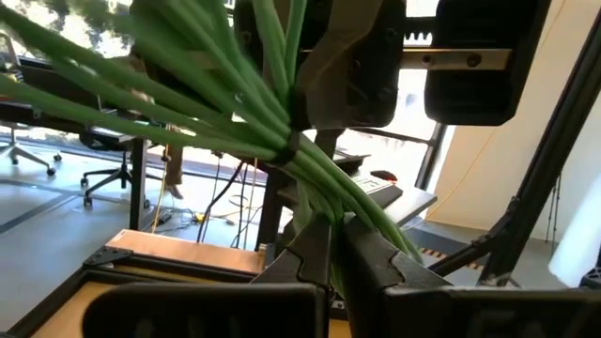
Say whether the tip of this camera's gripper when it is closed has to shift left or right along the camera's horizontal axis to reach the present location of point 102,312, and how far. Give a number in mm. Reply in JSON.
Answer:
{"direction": "left", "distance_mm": 34}

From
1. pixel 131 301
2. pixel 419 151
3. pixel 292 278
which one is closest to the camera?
pixel 131 301

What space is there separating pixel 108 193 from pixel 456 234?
11.084 ft

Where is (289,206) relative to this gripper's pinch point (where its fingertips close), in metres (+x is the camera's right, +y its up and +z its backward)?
(-0.052, -0.084, -0.820)

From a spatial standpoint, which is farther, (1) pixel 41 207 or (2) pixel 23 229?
(1) pixel 41 207

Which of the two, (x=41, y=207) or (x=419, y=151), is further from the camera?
(x=419, y=151)

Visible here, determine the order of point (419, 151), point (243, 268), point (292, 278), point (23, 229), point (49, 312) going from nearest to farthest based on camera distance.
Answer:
point (292, 278) < point (49, 312) < point (243, 268) < point (23, 229) < point (419, 151)

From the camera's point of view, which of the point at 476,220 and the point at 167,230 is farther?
the point at 476,220

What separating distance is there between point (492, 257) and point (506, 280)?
0.169 feet

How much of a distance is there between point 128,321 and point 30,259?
2.316 meters

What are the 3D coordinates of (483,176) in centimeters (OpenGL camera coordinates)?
(184.9, -4.0, -310.8)

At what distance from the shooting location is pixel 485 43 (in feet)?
0.463

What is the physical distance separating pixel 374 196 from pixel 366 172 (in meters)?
0.277

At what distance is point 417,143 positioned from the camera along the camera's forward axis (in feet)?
11.365

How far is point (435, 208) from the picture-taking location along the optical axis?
10.915ft

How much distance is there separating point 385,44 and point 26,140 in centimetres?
399.4

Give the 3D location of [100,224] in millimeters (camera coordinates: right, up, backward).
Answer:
(-1453, -378, -2161)

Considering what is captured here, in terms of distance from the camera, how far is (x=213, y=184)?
314.7 centimetres

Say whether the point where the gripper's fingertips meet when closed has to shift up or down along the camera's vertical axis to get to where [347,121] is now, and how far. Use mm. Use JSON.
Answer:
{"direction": "up", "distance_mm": 42}

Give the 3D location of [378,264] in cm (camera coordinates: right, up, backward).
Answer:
(1.7, -2.1, -6.7)

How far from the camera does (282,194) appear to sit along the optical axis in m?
0.947

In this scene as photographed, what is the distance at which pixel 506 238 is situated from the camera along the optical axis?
522mm

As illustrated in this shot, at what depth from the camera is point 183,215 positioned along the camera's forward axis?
8.057 feet

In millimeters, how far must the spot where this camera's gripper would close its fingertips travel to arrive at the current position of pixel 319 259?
41

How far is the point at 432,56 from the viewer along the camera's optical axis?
0.467ft

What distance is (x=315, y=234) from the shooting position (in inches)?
3.33

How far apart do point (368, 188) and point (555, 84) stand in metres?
2.779
